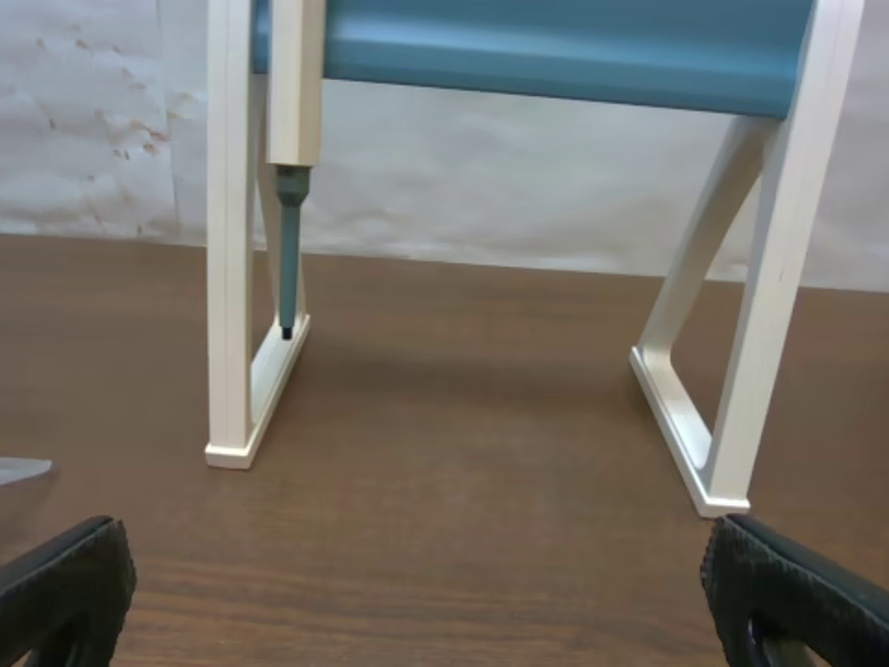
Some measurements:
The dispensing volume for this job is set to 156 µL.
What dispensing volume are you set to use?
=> 156 µL
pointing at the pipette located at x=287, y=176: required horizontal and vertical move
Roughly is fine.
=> Shift 7 cm left and 1 cm up.
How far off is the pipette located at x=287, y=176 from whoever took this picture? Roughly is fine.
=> Approximately 29 cm.
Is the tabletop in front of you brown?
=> Yes, the tabletop is brown.
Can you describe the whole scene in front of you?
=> A cream-coloured stand with a blue crosspiece stands on a brown tabletop, and a pipette with a dark teal lower end hangs near its left side. Behind it is a pale, stained backdrop. Two dark gripper fingers show at the bottom corners, and part of a pale object is at the left edge.
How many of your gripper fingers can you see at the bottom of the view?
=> Two fingers
